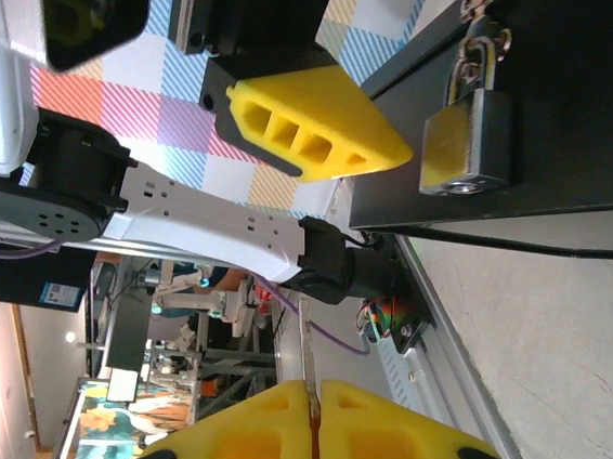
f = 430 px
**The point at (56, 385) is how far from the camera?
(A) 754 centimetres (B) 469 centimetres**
(B) 469 centimetres

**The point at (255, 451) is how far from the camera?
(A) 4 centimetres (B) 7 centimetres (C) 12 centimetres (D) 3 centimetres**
(B) 7 centimetres

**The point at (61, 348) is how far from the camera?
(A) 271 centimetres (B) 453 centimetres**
(B) 453 centimetres

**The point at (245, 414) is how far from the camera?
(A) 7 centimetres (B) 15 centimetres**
(A) 7 centimetres

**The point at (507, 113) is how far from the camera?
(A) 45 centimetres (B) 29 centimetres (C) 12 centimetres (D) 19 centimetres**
(C) 12 centimetres

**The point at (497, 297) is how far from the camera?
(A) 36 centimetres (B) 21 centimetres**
(A) 36 centimetres

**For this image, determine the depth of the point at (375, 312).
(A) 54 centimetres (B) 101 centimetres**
(A) 54 centimetres

